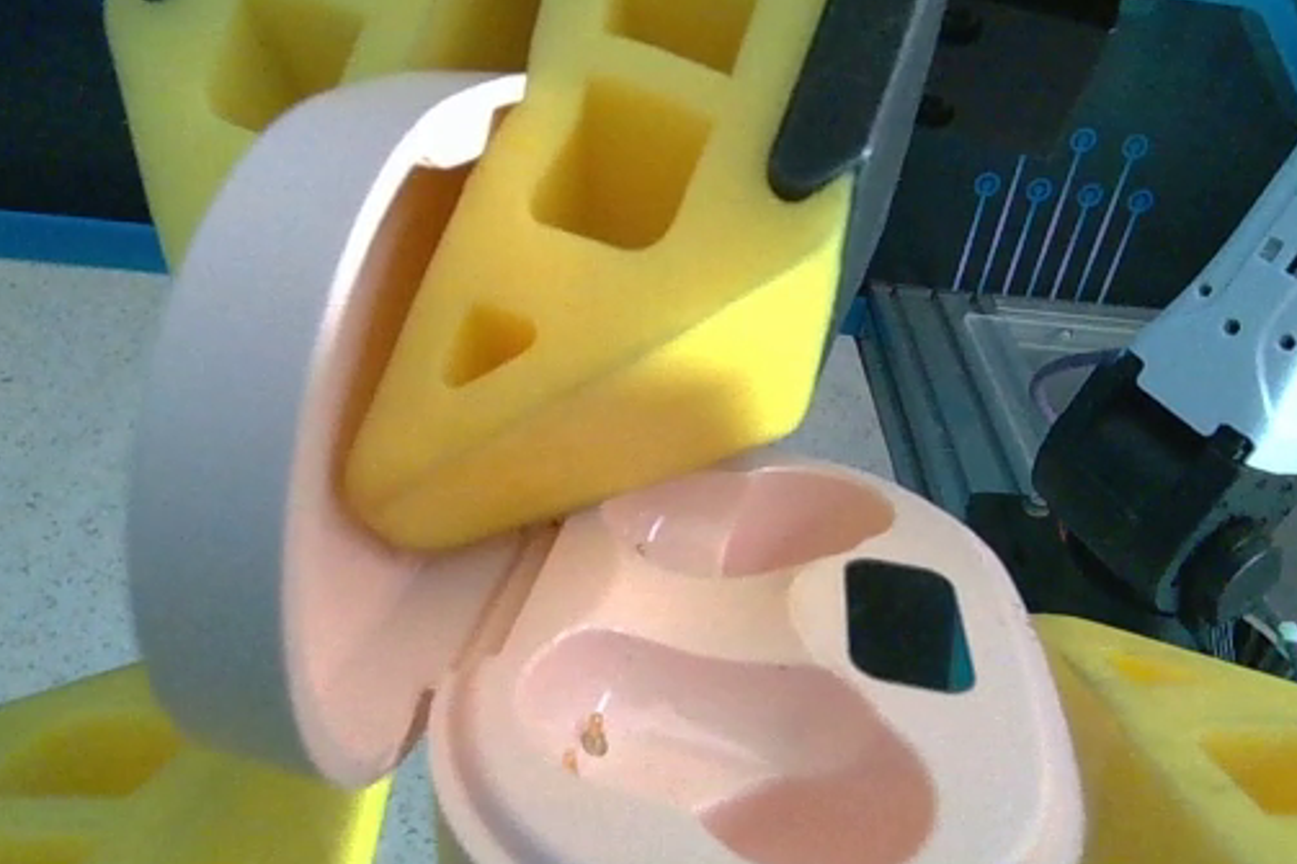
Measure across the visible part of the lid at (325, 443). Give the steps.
Physical size ≈ 3.8 cm
Edge pixels: (323, 97), (327, 778)
Size in pixels = √((327 - 323)² + (778 - 97)²) = 681 px
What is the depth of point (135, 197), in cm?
66.9
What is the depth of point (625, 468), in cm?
7.5
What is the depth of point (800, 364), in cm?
7.4
